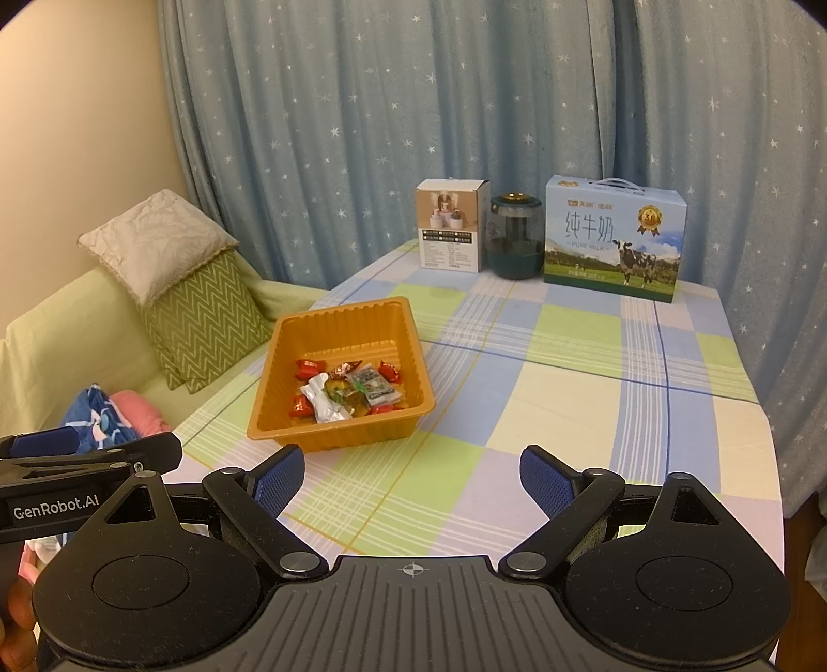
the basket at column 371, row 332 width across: 21 cm.
